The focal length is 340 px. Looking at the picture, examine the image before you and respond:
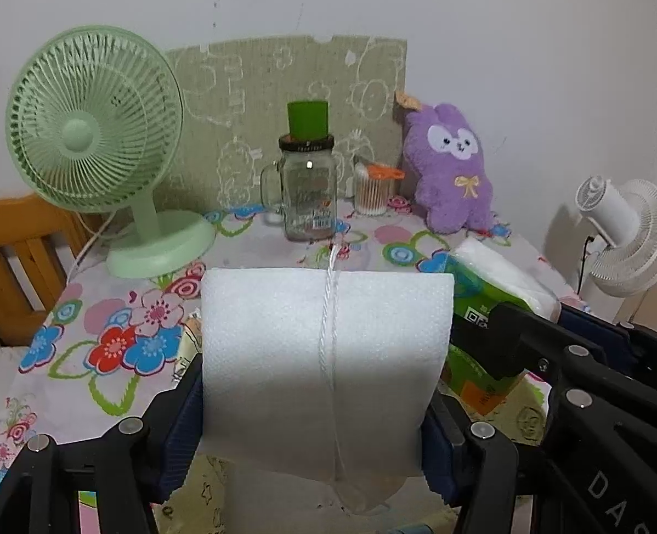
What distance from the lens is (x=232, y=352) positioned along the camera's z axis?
0.297ft

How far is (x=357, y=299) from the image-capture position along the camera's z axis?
9.0 centimetres

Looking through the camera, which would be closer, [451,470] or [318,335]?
[451,470]

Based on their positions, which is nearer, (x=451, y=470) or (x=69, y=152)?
(x=451, y=470)

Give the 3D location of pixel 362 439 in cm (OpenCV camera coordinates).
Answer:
(1.0, 4.8, 8.5)

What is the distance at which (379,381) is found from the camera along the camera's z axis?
0.279 feet

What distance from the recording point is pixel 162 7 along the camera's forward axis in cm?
34.8

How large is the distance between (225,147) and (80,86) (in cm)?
29.2

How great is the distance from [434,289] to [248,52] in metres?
0.494

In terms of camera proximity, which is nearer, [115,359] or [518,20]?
[115,359]

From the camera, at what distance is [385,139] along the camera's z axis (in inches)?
21.41

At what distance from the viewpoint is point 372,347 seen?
86 millimetres

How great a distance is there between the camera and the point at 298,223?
0.445m

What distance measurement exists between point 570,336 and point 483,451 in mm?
50

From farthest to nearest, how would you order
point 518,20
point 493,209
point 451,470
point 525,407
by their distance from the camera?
point 493,209, point 518,20, point 525,407, point 451,470

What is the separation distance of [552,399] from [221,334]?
9.2 cm

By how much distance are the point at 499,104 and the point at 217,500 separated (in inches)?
27.65

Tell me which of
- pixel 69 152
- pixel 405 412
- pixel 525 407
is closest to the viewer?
pixel 405 412

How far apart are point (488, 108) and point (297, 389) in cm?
63.6

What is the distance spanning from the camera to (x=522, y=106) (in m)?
0.536

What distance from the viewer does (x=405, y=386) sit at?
0.085 metres

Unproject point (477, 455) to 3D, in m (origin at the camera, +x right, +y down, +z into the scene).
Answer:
(0.036, 0.044, 0.065)

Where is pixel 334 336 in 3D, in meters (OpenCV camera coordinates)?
(0.002, 0.018, 0.088)
